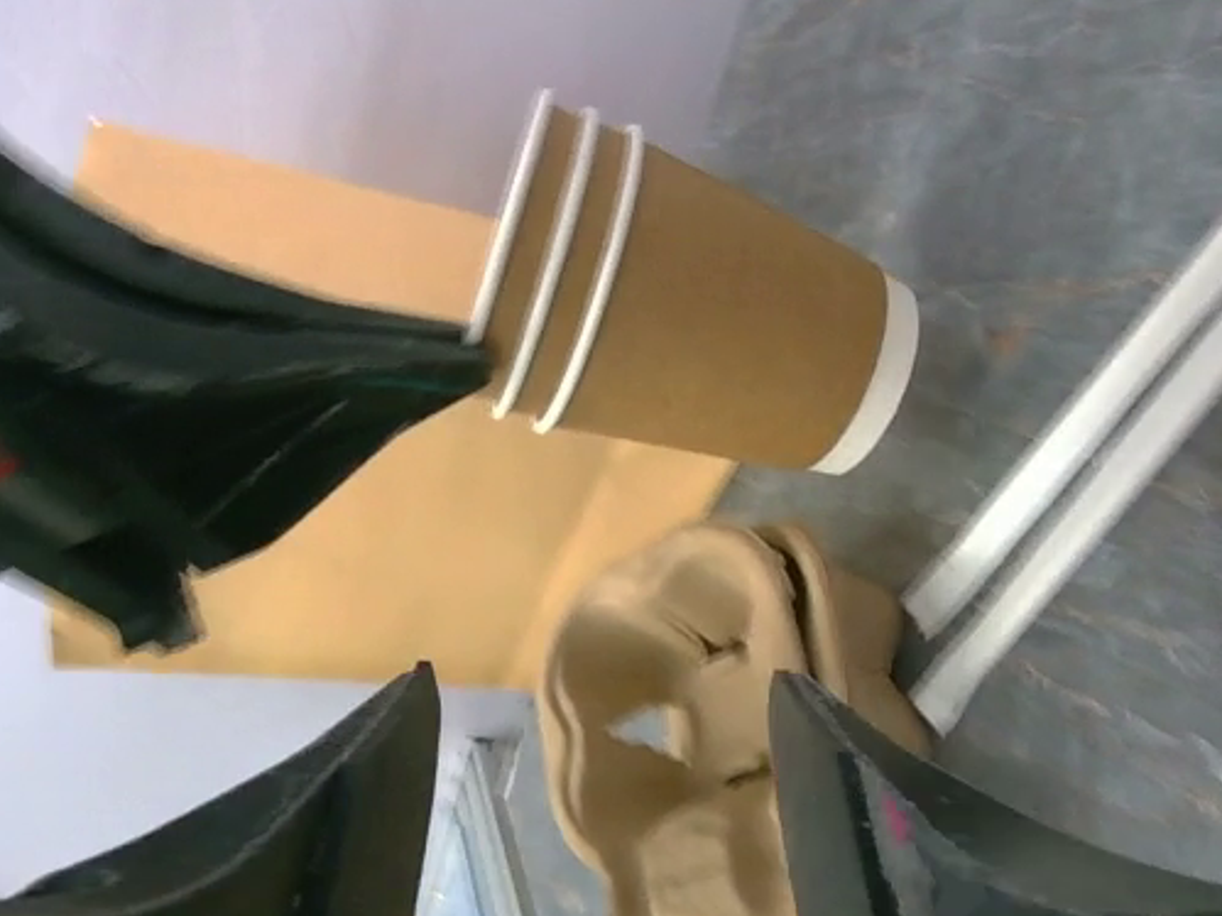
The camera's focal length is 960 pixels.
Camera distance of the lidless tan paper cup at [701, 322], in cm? about 24.6cm
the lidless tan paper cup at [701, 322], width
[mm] about 71mm
